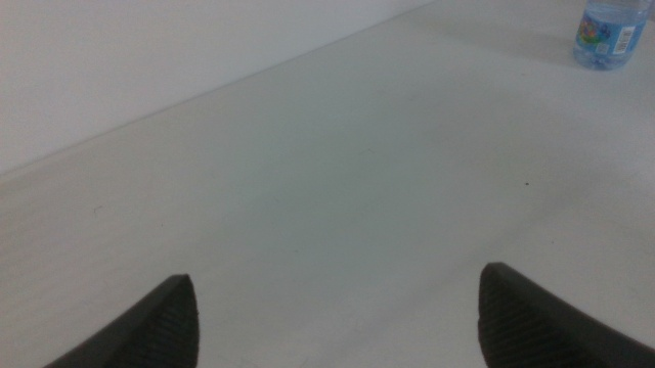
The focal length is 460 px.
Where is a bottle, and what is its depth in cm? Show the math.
Position in the image: (611, 32)
Opposite edges: (580, 21), (639, 40)
Size in pixels = √((639 − 580)² + (40 − 21)²) = 62 px
Physical size ≈ 6.6 cm
Distance = focal length × physical size / size in pixels = 460 × 6.6 / 62 = 49.0 cm
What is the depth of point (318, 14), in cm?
62.3
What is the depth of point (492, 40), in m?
0.636
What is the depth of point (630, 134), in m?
0.473
